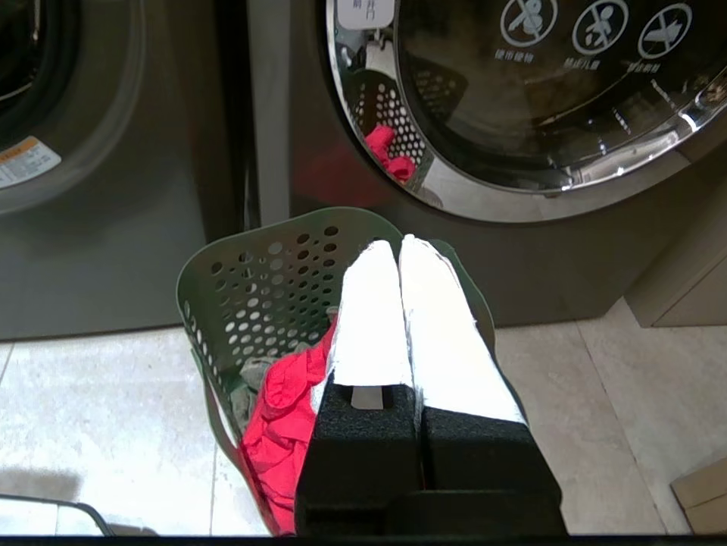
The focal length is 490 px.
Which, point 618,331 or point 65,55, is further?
point 618,331

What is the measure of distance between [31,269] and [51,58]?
0.310 meters

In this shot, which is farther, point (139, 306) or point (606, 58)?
point (139, 306)

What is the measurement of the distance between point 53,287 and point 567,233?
76.7 centimetres

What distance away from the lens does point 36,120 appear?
0.532 meters

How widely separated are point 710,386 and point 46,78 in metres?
1.183

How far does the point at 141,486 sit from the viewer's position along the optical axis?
69.1cm

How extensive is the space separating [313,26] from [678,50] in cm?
39.5

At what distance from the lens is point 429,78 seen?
0.505m

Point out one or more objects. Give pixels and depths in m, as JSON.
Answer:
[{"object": "laundry basket", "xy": [248, 280], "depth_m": 0.653}, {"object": "floor", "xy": [21, 409], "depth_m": 0.735}]

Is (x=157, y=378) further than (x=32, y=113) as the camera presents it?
Yes

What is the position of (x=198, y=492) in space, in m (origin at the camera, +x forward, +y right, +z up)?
(0.691, -0.236, -0.314)

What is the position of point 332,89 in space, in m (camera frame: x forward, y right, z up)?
(0.497, -0.031, 0.187)

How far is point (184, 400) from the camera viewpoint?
76.3cm

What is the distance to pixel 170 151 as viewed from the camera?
0.569 m

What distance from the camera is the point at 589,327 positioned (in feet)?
3.271

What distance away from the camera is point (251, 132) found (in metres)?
0.580

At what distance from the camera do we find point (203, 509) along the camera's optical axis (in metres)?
0.679
